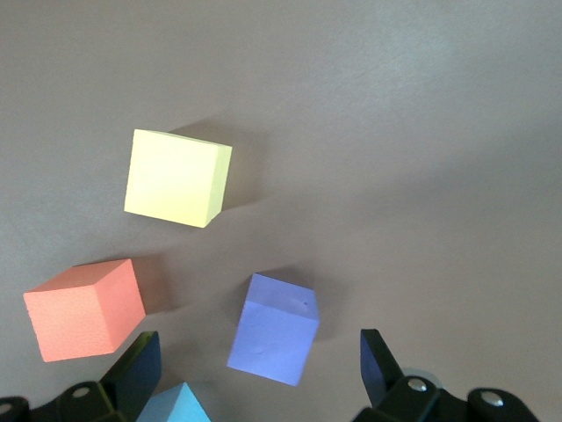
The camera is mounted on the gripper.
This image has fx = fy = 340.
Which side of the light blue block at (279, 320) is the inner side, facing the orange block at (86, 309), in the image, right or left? Left.
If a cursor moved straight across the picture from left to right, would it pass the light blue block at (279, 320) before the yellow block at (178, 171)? No.
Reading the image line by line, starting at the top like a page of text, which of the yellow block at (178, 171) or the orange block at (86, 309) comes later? The orange block.
